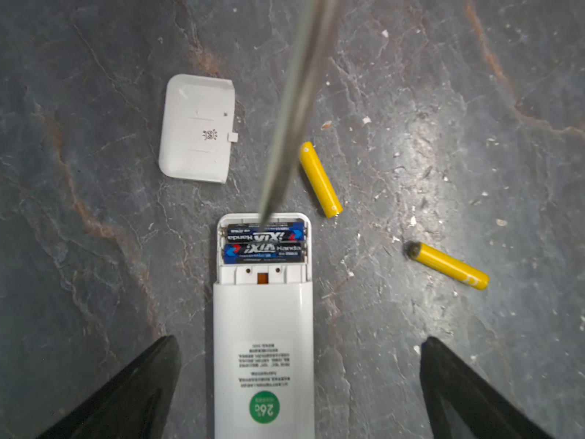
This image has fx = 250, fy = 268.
Prompt: The surface at (27, 162) is how far from the camera, in inches?
Response: 5.9 inches

Prompt: Determine the distance from the screwdriver at (291, 114) to the surface at (392, 191). Use inches.
Response: 3.0 inches

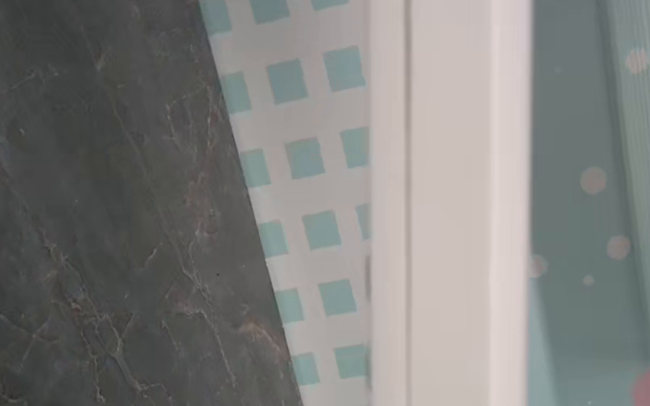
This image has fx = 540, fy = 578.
Prompt: The surface at (20, 342) is how far from the camera, in inches?
Response: 10.2 inches

Prompt: Determine the distance from the remote at (450, 212) to the surface at (623, 120). Use inches.
Response: 16.7 inches

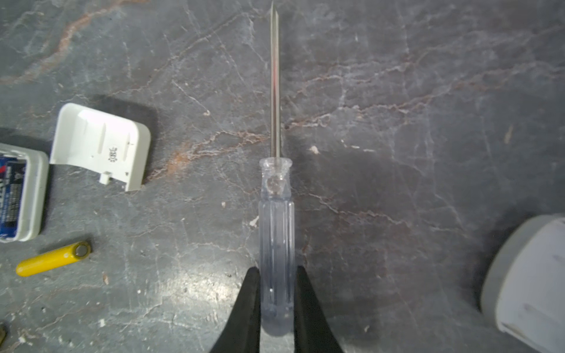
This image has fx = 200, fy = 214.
Prompt: The surface at (198, 232) is how far from the camera, in inches?
Response: 4.4 inches

Prompt: Determine the distance from the surface at (471, 192) to the surface at (198, 232). Use inches.
Response: 5.4 inches

